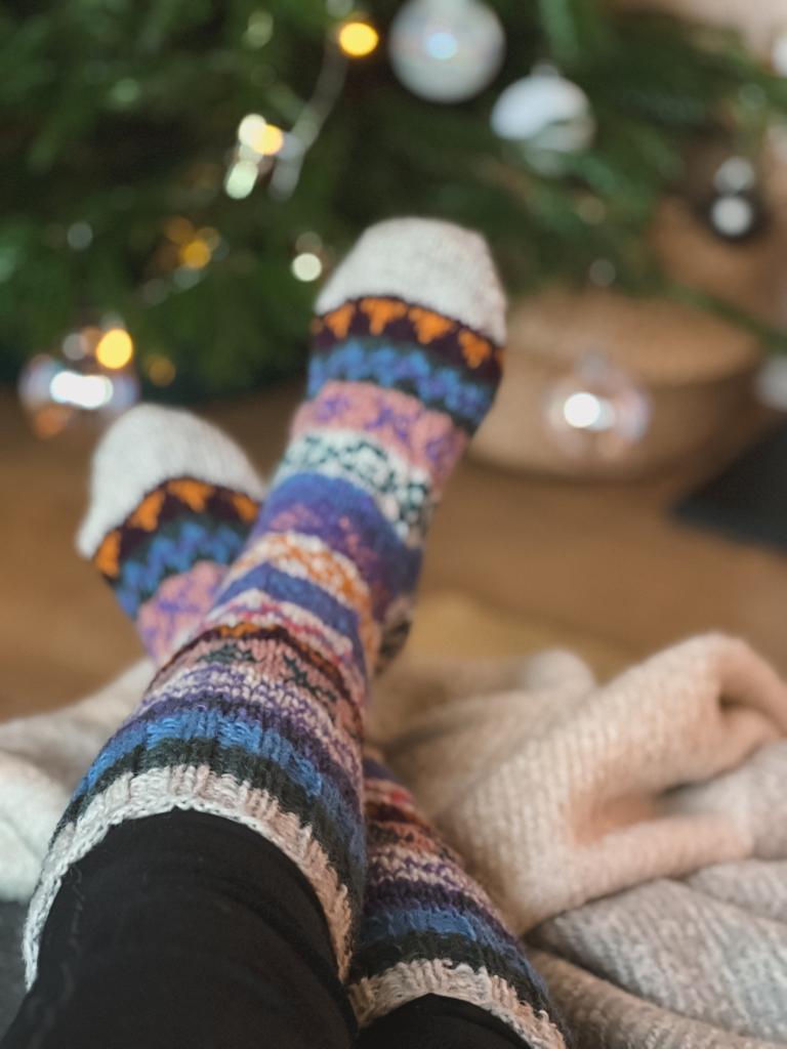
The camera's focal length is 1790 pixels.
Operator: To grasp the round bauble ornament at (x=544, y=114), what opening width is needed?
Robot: 0.07 metres
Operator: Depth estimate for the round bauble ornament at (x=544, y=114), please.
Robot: 1.30 metres
